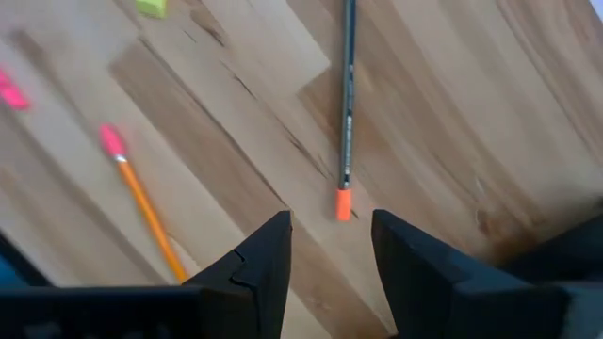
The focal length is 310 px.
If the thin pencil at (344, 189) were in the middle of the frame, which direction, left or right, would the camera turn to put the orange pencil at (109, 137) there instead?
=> Left
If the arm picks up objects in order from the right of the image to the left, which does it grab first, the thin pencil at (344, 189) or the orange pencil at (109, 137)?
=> The thin pencil
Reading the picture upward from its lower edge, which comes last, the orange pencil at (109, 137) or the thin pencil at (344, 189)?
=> The orange pencil
